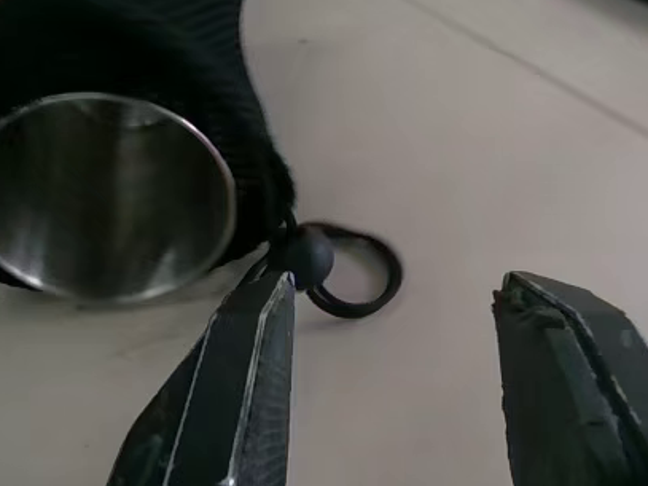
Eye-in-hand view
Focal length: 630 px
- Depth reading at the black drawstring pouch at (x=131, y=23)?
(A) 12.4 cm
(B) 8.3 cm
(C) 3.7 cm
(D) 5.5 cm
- A
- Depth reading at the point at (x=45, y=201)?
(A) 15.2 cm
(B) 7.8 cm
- A
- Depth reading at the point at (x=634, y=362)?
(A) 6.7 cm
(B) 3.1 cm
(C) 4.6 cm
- A
